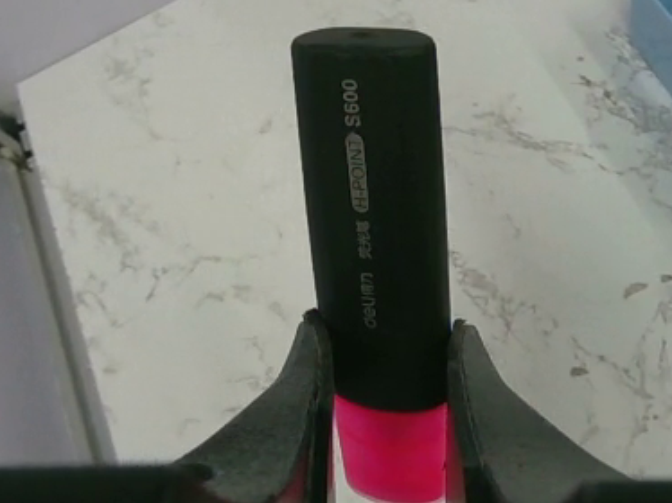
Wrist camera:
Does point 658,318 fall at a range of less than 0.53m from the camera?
Yep.
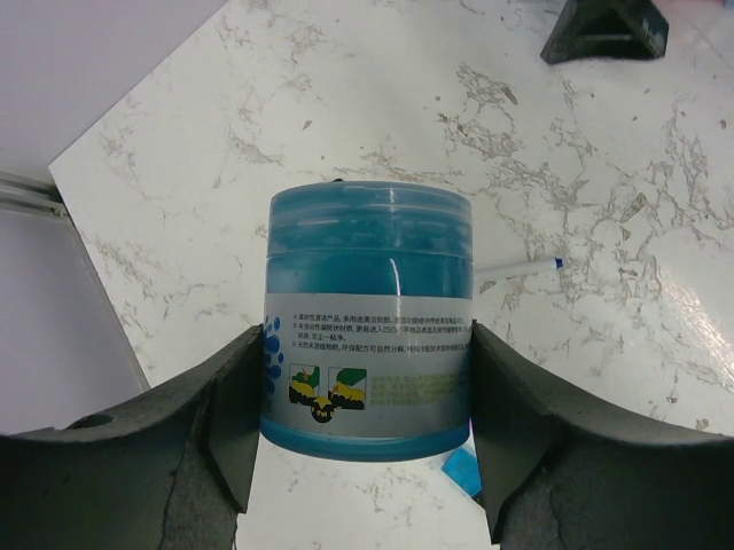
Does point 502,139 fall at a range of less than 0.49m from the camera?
Yep.
